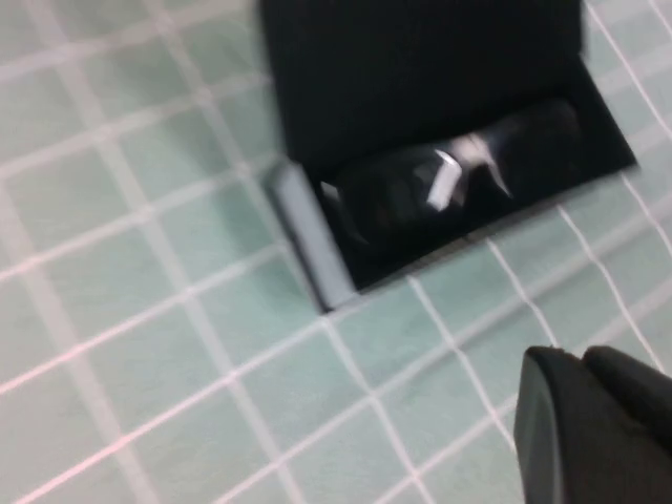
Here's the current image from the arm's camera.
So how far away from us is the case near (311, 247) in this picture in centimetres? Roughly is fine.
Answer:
26
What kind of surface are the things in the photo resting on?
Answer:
A pale green checked surface
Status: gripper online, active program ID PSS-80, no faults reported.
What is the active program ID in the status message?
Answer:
PSS-80
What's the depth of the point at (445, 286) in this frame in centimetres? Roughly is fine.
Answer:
29
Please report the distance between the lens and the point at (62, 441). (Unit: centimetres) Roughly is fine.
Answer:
23
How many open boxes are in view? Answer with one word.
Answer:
One
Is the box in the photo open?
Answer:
Yes, its lid is open.
